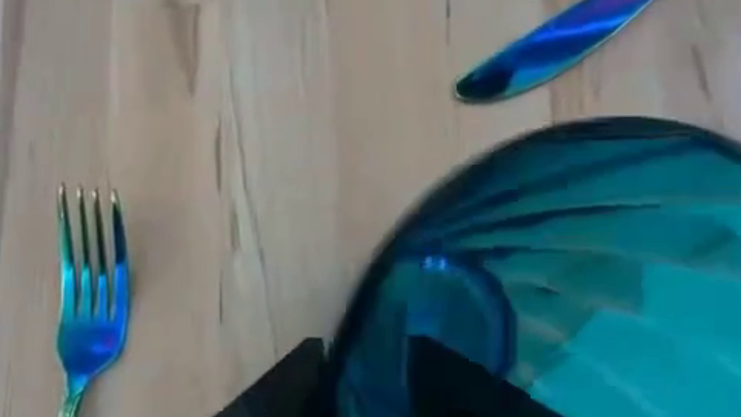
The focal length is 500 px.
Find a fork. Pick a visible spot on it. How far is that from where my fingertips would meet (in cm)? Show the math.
Where the fingertips would meet: at (371, 361), depth ≈ 11.0 cm
Fork: at (86, 319), depth ≈ 17.8 cm
Forward = object depth − fingertip depth = 17.8 − 11.0 = 6.8 cm
Right of the fingertips ≈ -9.6 cm
Down from the fingertips ≈ -0.3 cm
Straight-line distance = √(forward² + right² + down²) = √(6.8² + (-9.6)² + (-0.3)²) = 11.8 cm
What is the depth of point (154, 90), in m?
0.19
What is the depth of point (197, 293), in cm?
18.4
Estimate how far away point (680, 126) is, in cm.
19.5
